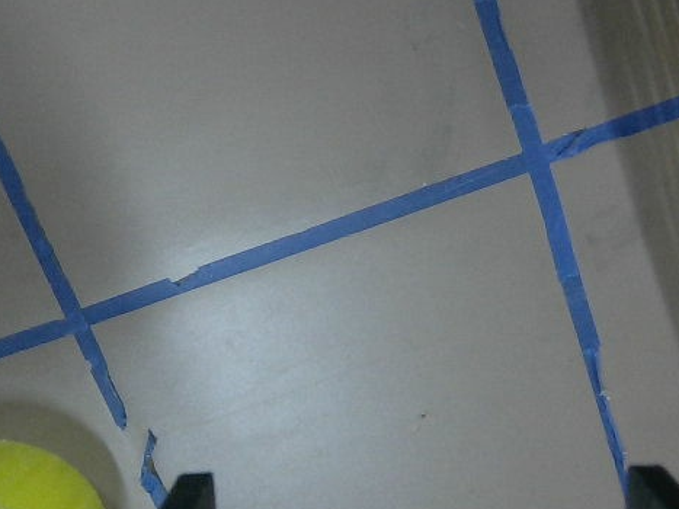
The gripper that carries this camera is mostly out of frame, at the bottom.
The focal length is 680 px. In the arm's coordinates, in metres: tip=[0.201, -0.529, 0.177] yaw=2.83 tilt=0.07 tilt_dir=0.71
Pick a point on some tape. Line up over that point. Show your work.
Tape: at (12, 490)
Going straight down, the gripper lands at: (406, 299)
Offset right in the image: about -0.192 m
Offset up in the image: about -0.084 m
Image right, in the arm's axes = (cos(yaw), sin(yaw)) = (cos(2.83), sin(2.83)) = (-0.952, 0.307)
Image up, in the arm's axes = (-sin(yaw), cos(yaw)) = (-0.307, -0.952)
Move = offset right * image right + offset up * image up = -0.192 * (-0.952, 0.307) + (-0.084) * (-0.307, -0.952) = (0.209, 0.021) m
Goal = tip + move = (0.201, -0.529) + (0.209, 0.021) = (0.410, -0.508) m
Length of the move = sqrt(0.209^2 + 0.021^2) = 0.210 m
Lined up before the move (within 0.02 m)? 0.210 >= 0.02, so no
